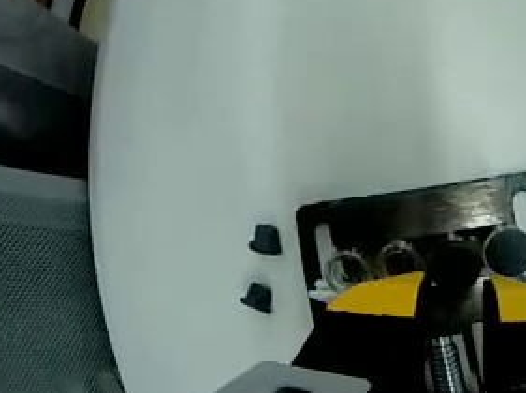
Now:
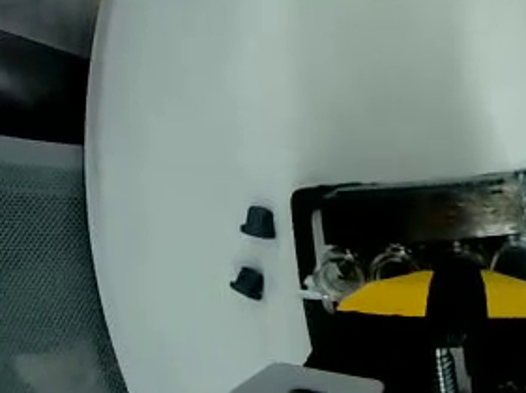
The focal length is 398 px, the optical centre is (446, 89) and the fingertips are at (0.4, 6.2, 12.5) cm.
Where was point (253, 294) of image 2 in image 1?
[263, 308]
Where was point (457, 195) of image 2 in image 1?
[447, 193]
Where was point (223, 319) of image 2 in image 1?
[234, 335]
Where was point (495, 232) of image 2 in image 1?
[484, 223]
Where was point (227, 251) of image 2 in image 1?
[236, 268]
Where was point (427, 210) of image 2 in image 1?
[421, 209]
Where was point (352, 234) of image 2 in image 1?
[355, 237]
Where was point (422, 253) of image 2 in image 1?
[421, 245]
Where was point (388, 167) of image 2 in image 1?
[377, 180]
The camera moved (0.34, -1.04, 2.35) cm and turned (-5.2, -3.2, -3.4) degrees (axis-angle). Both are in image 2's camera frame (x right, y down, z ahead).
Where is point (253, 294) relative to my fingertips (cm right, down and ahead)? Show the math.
In image 1: (263, 308)
Lens distortion: significant, but it mostly cancels in the depth
Without the rotation = (263, 308) rotated by (5.2, 3.2, 3.4) degrees = (286, 249)
Disparity in y = 249 - 294 = -45 px
Pixels from centre = 249 - 89 = 160 px
Depth = (focal length * move down - pixels from centre * move ahead) / disparity = (398 * (-1.04) - 160 * 2.35) / (-45) = (-413.92 - 376) / (-45) = -789.92 / (-45) = 17.6 cm
Right of the camera ≈ -10.4 cm
Down from the camera ≈ 11.1 cm
From the fingertips = (right, down, depth) - fingertips = (-10.4, 11.1, 17.6) - (0.4, 6.2, 12.5) = (-10.8, 4.9, 5.1) cm
Would closing now pinch that exact spot? no
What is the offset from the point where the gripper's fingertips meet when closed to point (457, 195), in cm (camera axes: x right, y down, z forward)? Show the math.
In image 1: (447, 193)
Lens distortion: small
Without the rotation = (447, 193) rotated by (5.2, 3.2, 3.4) degrees = (464, 156)
Disparity in y = 156 - 195 = -39 px
Pixels from centre = 156 - 89 = 67 px
Depth = (focal length * move down - pixels from centre * move ahead) / disparity = (398 * (-1.04) - 67 * 2.35) / (-39) = (-413.92 - 157.45) / (-39) = -571.37 / (-39) = 14.7 cm
Right of the camera = (x - centre x) * depth / focal length = (457 - 446) * 14.7 / 398 = 0.4 cm
Down from the camera = (y - centre y) * depth / focal length = (195 - 89) * 14.7 / 398 = 3.9 cm
From the fingertips = (right, down, depth) - fingertips = (0.4, 3.9, 14.7) - (0.4, 6.2, 12.5) = (0.0, -2.3, 2.2) cm
Would closing now pinch that exact spot? no
